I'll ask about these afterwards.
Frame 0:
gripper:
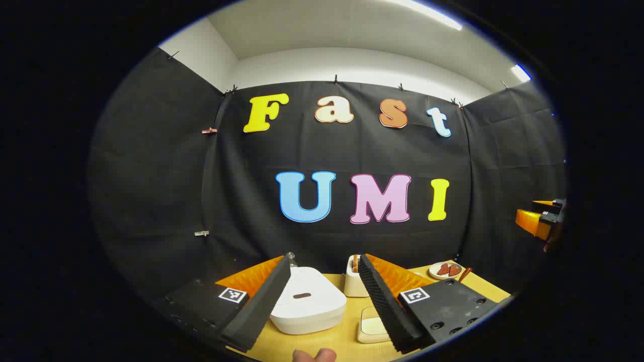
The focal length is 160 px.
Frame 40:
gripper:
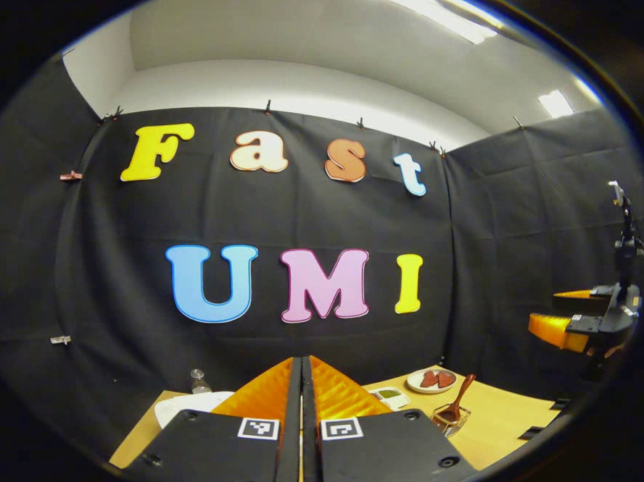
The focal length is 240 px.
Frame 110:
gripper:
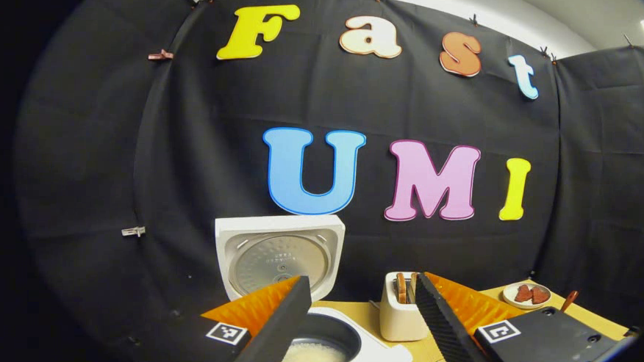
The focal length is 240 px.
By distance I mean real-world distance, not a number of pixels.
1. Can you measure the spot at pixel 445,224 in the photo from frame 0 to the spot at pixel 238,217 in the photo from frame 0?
~133.6 cm.
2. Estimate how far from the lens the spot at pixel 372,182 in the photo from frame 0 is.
~85.0 cm.
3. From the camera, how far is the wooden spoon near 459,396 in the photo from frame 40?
~41.5 cm.
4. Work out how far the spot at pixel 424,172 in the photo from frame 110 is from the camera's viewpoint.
~72.8 cm.
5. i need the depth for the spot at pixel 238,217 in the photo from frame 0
~86.8 cm.
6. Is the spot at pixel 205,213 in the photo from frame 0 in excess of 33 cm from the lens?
Yes.
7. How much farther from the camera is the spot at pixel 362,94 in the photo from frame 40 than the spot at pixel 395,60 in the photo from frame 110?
52.8 cm.
